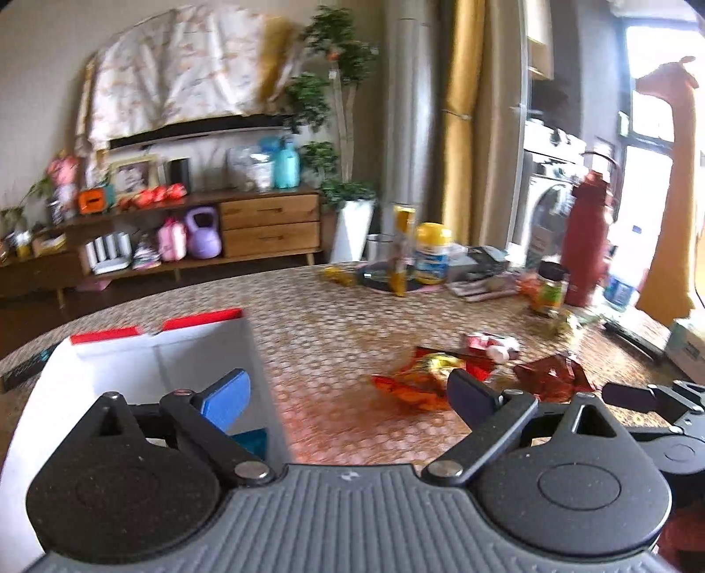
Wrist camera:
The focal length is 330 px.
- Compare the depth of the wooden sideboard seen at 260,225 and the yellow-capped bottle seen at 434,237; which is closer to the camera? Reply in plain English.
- Looking at the wooden sideboard seen at 260,225 and the yellow-capped bottle seen at 434,237, what sits nearer the lens is the yellow-capped bottle.
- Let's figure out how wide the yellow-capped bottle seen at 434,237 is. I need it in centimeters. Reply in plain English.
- Edge to edge, the yellow-capped bottle seen at 434,237 spans 6.0 cm.
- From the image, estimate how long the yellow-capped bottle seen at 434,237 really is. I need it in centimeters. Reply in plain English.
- The real-world length of the yellow-capped bottle seen at 434,237 comes to approximately 11.2 cm.
